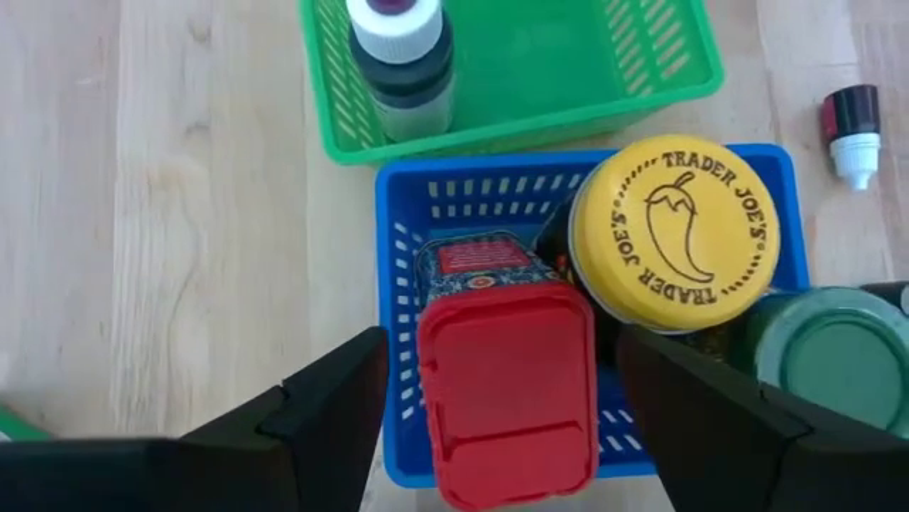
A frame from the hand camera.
Operator: Which of the blue basket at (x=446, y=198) and the red lid at (x=506, y=334) has the smaller distance to the fingertips?
Robot: Of the blue basket and the red lid at (x=506, y=334), the one with less distance to the fingertips is the red lid.
Operator: Left or right of the gripper: the green-lidded jar at (x=818, y=343)?
Robot: From the hand's current position, the green-lidded jar at (x=818, y=343) is to the right.
Operator: I want to know the distance between the gripper fingertips and the yellow-lidded jar at (x=673, y=225).
Robot: Right now, the yellow-lidded jar at (x=673, y=225) is 2.0 inches from the gripper tips.
